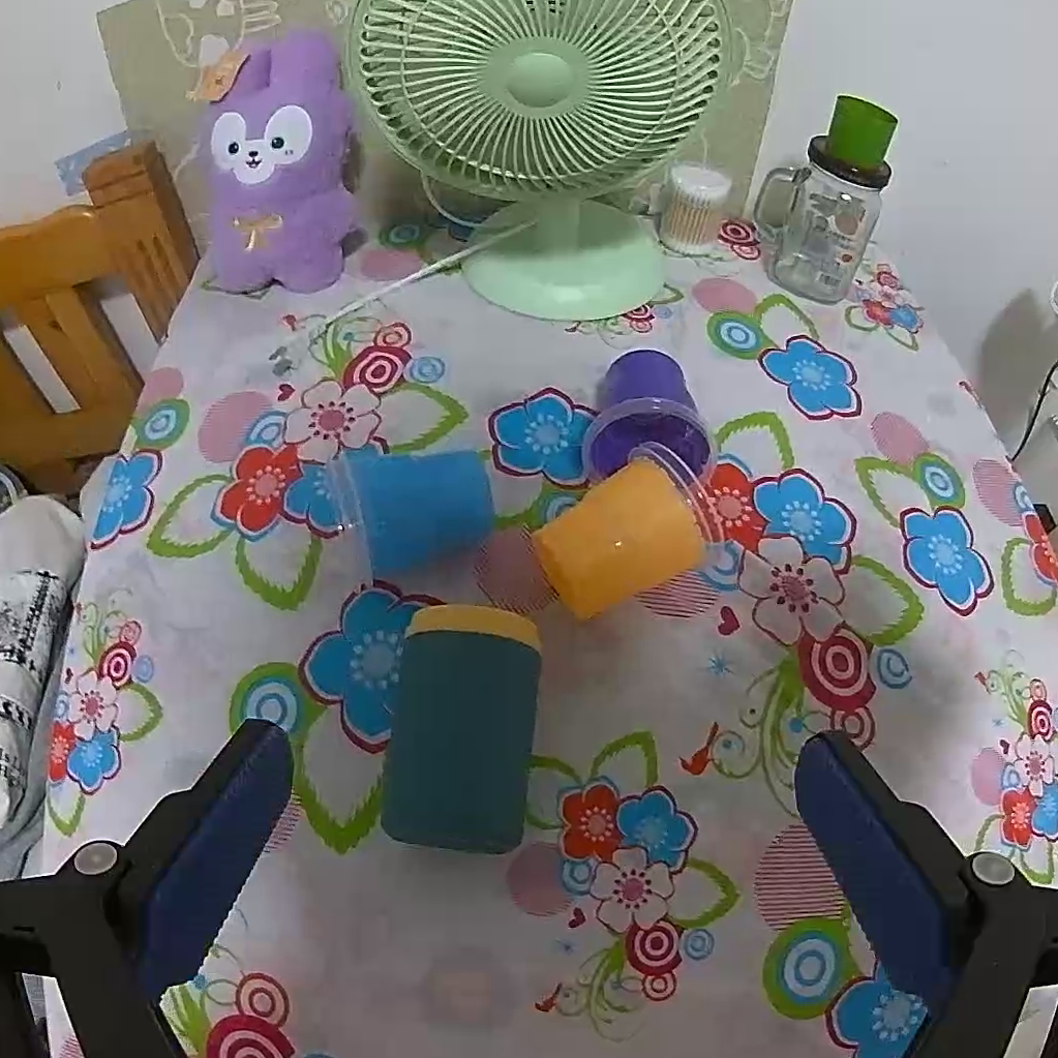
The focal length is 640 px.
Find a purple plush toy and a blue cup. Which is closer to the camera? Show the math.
Purple plush toy: pixel (275, 168), depth ≈ 40.5 cm
Blue cup: pixel (420, 504), depth ≈ 32.4 cm
Comparison: 32.4 < 40.5
Closer to the camera: blue cup
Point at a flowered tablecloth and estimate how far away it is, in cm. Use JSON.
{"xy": [897, 757], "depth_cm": 31.1}
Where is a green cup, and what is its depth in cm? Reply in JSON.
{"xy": [860, 132], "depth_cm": 37.3}
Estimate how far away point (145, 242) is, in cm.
46.9
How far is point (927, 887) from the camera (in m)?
0.06
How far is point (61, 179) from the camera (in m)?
0.42
